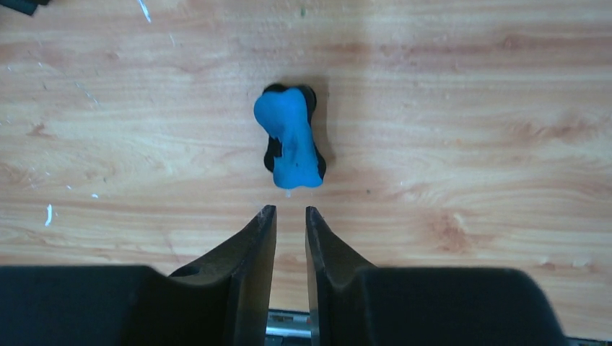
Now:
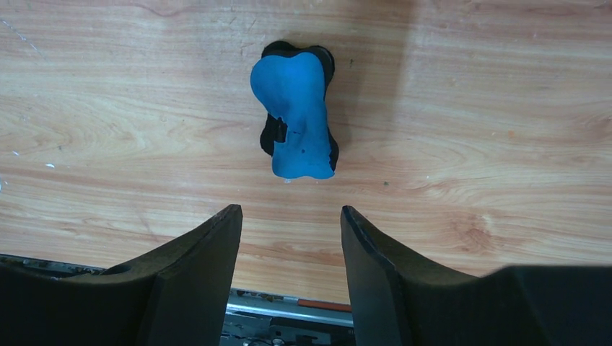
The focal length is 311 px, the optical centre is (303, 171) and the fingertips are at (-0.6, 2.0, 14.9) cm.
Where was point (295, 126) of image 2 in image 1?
[289, 144]
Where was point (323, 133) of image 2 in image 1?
[311, 148]
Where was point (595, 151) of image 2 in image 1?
[528, 151]
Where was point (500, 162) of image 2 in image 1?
[456, 166]
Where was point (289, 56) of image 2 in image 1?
[280, 92]
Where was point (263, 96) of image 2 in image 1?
[263, 122]
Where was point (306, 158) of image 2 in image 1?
[300, 171]
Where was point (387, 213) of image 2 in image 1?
[373, 219]
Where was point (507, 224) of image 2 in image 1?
[476, 221]
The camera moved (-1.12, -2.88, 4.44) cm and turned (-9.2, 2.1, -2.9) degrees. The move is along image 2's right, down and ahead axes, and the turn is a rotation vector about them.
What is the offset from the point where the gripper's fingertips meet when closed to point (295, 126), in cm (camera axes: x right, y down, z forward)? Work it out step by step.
Match in image 1: (289, 144)
Lens distortion: small
Corrected for the turn = (289, 144) rotated by (9.2, -2.1, 2.9) degrees = (280, 91)
Parallax in y = 91 − 126 = -35 px
Pixels from centre = 91 − 171 = -80 px
Depth = (focal length × move down − pixels from centre × move ahead) / parallax = (311 × (-2.88) − (-80) × 4.44) / (-35) = (-895.68 − (-355.2)) / (-35) = -540.48 / (-35) = 15.4 cm
Right of the camera = (x − centre x) × depth / focal length = (295 − 303) × 15.4 / 311 = -0.4 cm
Down from the camera = (y − centre y) × depth / focal length = (126 − 171) × 15.4 / 311 = -2.2 cm
Offset = (right, down, depth) − fingertips = (-0.4, -2.2, 15.4) − (-0.6, 2.0, 14.9) = (0.2, -4.2, 0.5) cm
Between the fingers? no
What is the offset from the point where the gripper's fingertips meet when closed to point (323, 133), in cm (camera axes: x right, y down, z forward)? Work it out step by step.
Match in image 1: (311, 148)
Lens distortion: small
Corrected for the turn = (311, 148) rotated by (9.2, -2.1, 2.9) degrees = (302, 97)
Parallax in y = 97 − 133 = -36 px
Pixels from centre = 97 − 171 = -74 px
Depth = (focal length × move down − pixels from centre × move ahead) / parallax = (311 × (-2.88) − (-74) × 4.44) / (-36) = (-895.68 − (-328.56)) / (-36) = -567.12 / (-36) = 15.8 cm
Right of the camera = (x − centre x) × depth / focal length = (323 − 303) × 15.8 / 311 = 1.0 cm
Down from the camera = (y − centre y) × depth / focal length = (133 − 171) × 15.8 / 311 = -1.9 cm
Offset = (right, down, depth) − fingertips = (1.0, -1.9, 15.8) − (-0.6, 2.0, 14.9) = (1.6, -3.9, 0.9) cm
Between the fingers? no
